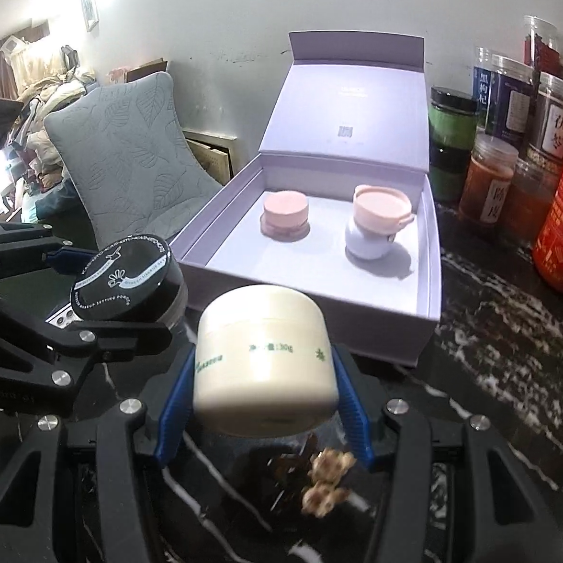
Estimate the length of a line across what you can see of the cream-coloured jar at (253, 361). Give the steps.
Real size ≈ 4.7 cm
Opposite edges: (195, 361), (332, 361)
Apparent size = 332 − 195 = 137 px
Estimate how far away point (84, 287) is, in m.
0.148
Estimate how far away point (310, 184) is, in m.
0.385
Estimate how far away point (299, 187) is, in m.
0.395
